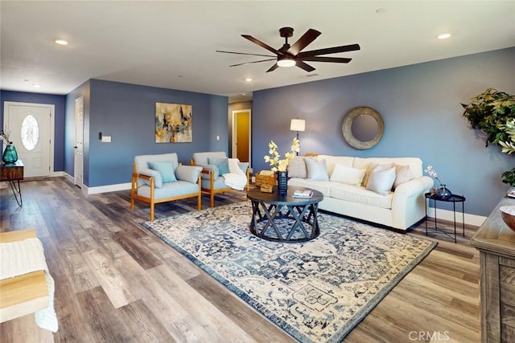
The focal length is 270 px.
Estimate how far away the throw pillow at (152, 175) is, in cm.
417.6
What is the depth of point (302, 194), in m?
3.44
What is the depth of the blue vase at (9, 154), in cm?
491.0
